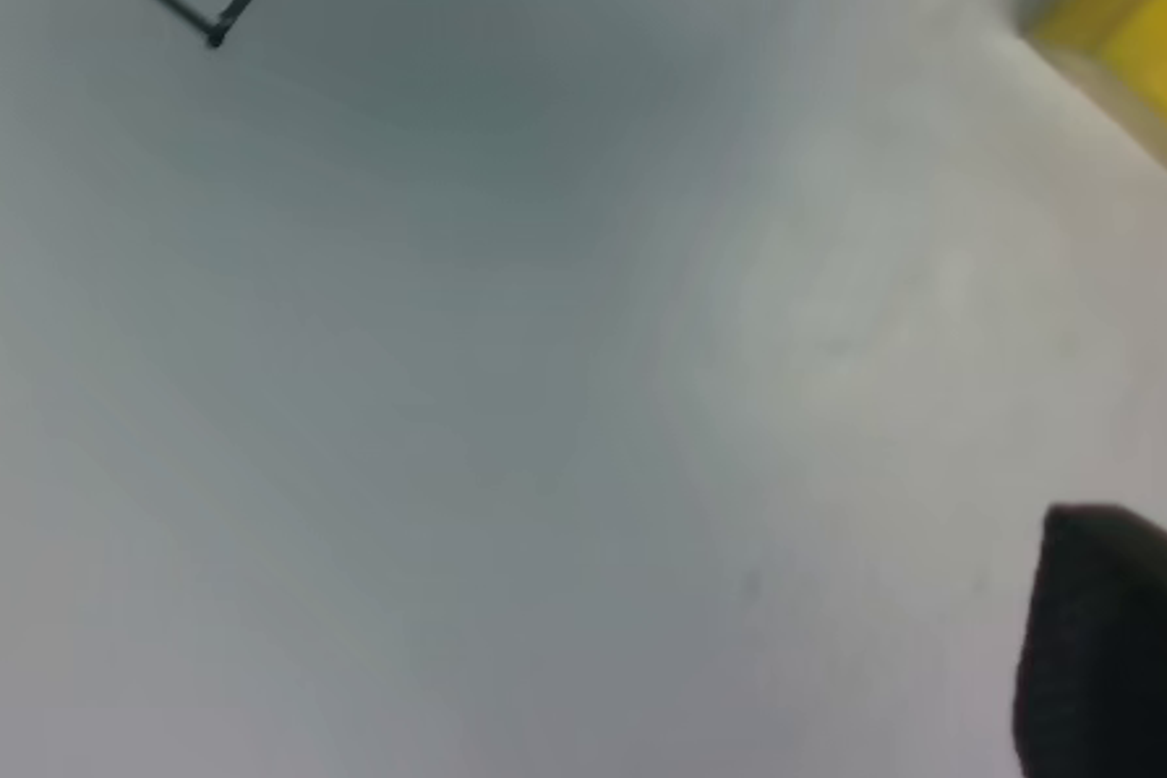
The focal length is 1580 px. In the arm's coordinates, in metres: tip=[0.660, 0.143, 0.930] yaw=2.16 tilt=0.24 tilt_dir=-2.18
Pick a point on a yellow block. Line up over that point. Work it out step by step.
Yellow block: pixel (1147, 32)
Spot straight below the gripper: (520, 160)
Offset right in the image ≈ 0.101 m
Offset up in the image ≈ 0.027 m
Image right, in the arm's axes = (cos(yaw), sin(yaw)) = (cos(2.16), sin(2.16)) = (-0.556, 0.831)
Image up, in the arm's axes = (-sin(yaw), cos(yaw)) = (-0.831, -0.556)
Move = offset right · image right + offset up · image up = 0.101 · (-0.556, 0.831) + 0.027 · (-0.831, -0.556) = (-0.079, 0.069) m
New position = tip + move = (0.660, 0.143) + (-0.079, 0.069) = (0.581, 0.212) m
Distance to move = √((-0.079)² + 0.069²) = 0.105 m
Already lined up (within 0.02 m)? 0.105 ≥ 0.02, so no
